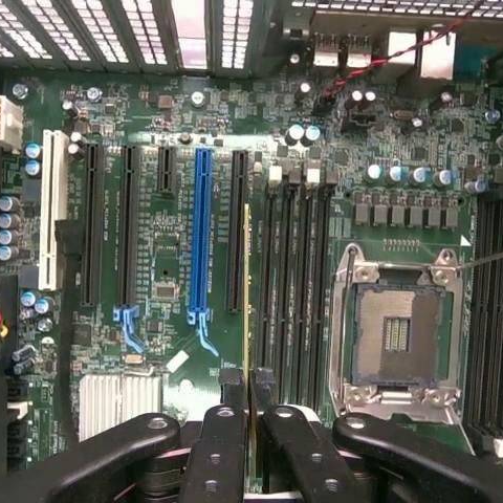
Question: Nudging the square silver processor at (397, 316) so it sits further from the image's vertical centre line means moving it which way, left or right?
Options: right | left
Answer: right

Question: If you cut the photo in half but wanted to keep the square silver processor, which half would you throw away, right or left?
Options: right | left
Answer: left

